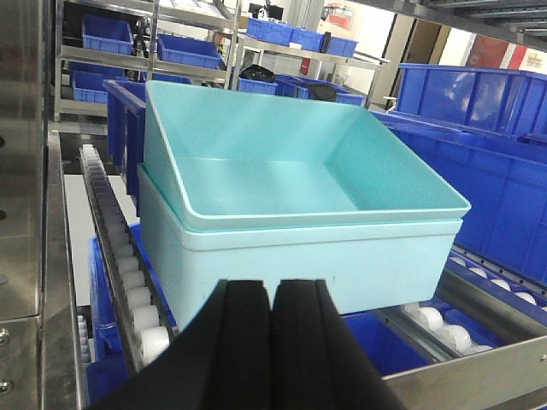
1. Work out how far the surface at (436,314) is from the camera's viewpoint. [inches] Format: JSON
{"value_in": 18.9}
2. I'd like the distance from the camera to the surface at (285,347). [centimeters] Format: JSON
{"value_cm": 8.7}
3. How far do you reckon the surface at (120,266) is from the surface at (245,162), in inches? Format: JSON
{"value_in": 8.3}
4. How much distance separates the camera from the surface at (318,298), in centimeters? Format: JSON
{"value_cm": 10.6}
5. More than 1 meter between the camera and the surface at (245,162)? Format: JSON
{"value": false}
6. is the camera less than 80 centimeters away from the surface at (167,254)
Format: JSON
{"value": true}
